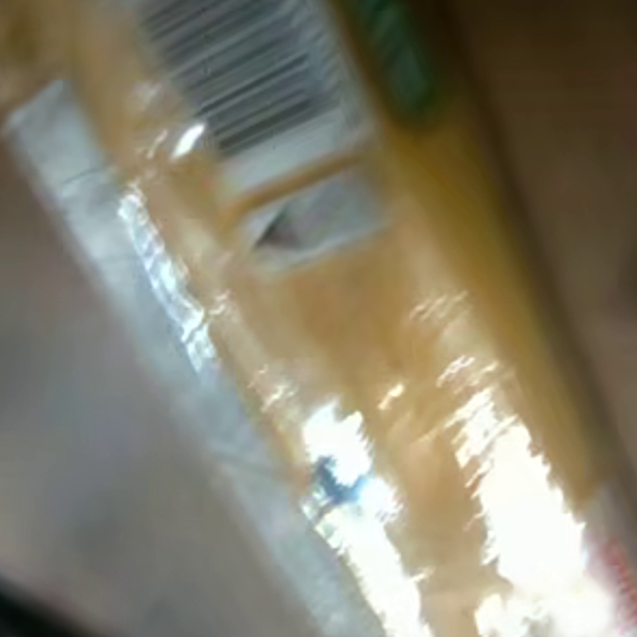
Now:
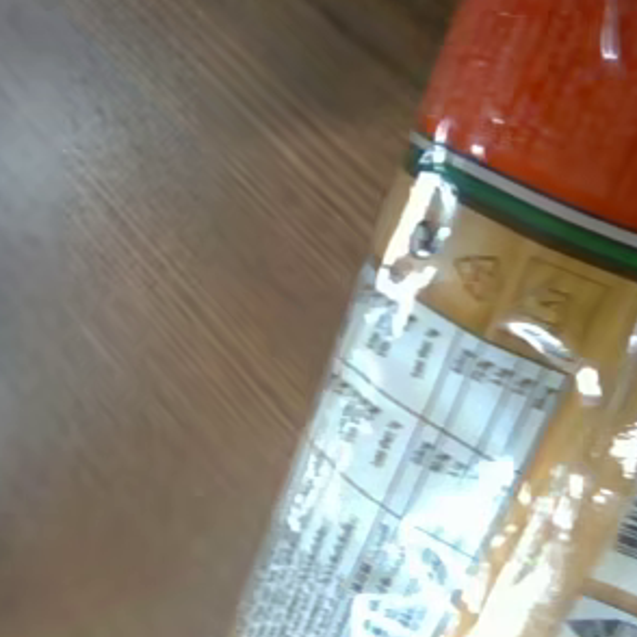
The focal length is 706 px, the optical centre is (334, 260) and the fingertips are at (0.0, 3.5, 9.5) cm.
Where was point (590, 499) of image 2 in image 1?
[162, 152]
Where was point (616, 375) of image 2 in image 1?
[77, 44]
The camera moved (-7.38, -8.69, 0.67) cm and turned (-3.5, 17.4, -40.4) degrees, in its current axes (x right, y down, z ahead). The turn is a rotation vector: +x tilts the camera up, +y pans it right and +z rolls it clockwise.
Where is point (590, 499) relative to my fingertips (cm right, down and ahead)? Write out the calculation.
Same point in image 1: (162, 152)
Lens distortion: small
Corrected for the turn = (162, 152) rotated by (3.5, -17.4, 40.4) degrees = (72, -79)
Disparity in y = -79 - 499 = -578 px
Pixels from centre = -79 - 260 = -339 px
Depth = (focal length * move down - pixels from centre * move ahead) / disparity = (706 * (-8.69) - (-339) * 0.67) / (-578) = (-6135.14 - (-227.13)) / (-578) = -5908.01 / (-578) = 10.2 cm
Right of the camera = (x - centre x) * depth / focal length = (590 - 334) * 10.2 / 706 = 3.7 cm
Down from the camera = (y - centre y) * depth / focal length = (499 - 260) * 10.2 / 706 = 3.5 cm
From the fingertips = (right, down, depth) - fingertips = (3.7, 3.5, 10.2) - (0.0, 3.5, 9.5) = (3.7, 0.0, 0.7) cm
Would the fingertips close on that exact spot? maybe
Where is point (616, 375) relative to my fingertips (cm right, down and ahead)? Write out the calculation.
Same point in image 1: (77, 44)
Lens distortion: small
Corrected for the turn = (77, 44) rotated by (3.5, -17.4, 40.4) degrees = (73, -247)
Disparity in y = -247 - 375 = -622 px
Pixels from centre = -247 - 260 = -507 px
Depth = (focal length * move down - pixels from centre * move ahead) / disparity = (706 * (-8.69) - (-507) * 0.67) / (-622) = (-6135.14 - (-339.69)) / (-622) = -5795.45 / (-622) = 9.3 cm
Right of the camera = (x - centre x) * depth / focal length = (616 - 334) * 9.3 / 706 = 3.7 cm
Down from the camera = (y - centre y) * depth / focal length = (375 - 260) * 9.3 / 706 = 1.5 cm
From the fingertips = (right, down, depth) - fingertips = (3.7, 1.5, 9.3) - (0.0, 3.5, 9.5) = (3.7, -2.0, -0.2) cm
Would the fingertips close on that exact spot? no
